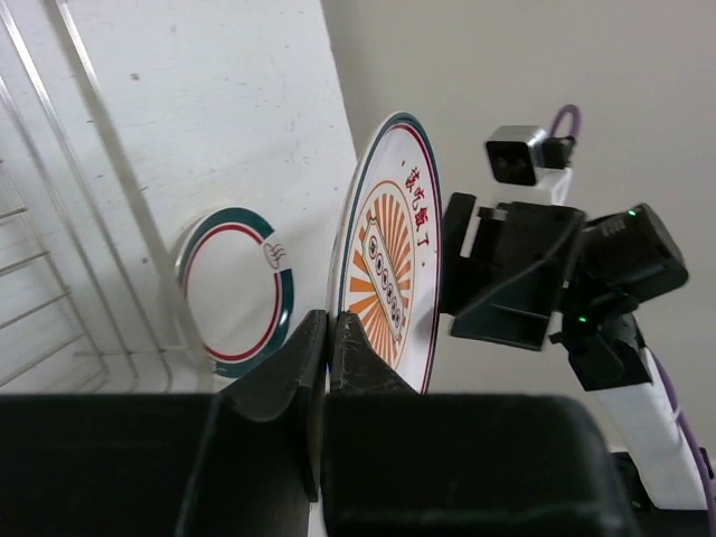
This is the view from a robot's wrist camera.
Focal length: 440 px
**Which sits further from the lens, point (x=171, y=300) or point (x=585, y=156)?**
Point (x=585, y=156).

**Point (x=581, y=223) vs point (x=700, y=339), which is nearer the lens?**
Point (x=581, y=223).

**does point (x=422, y=304) exceed 11 centimetres in distance from the camera**
Yes.

**distance camera point (x=393, y=297)
A rough figure will do.**
Roughly 23 centimetres.

**What is the direct line distance between point (x=700, y=339) and point (x=585, y=156)? A rough figure will do.**
Roughly 35 centimetres.

